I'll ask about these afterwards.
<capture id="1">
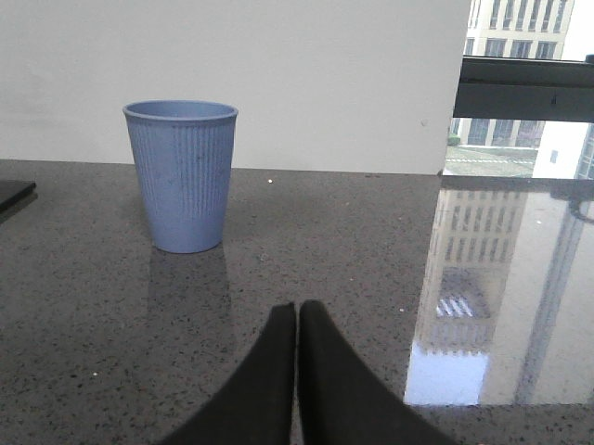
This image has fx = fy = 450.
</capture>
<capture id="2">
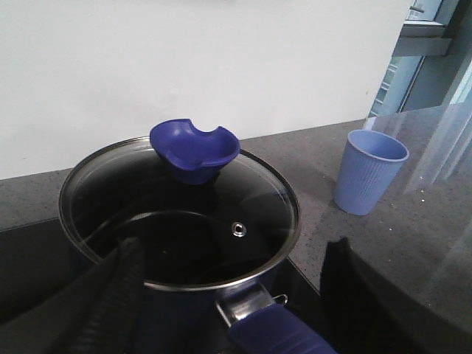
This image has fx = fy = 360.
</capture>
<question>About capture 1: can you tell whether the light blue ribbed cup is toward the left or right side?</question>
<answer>left</answer>
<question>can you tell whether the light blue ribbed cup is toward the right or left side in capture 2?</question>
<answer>right</answer>
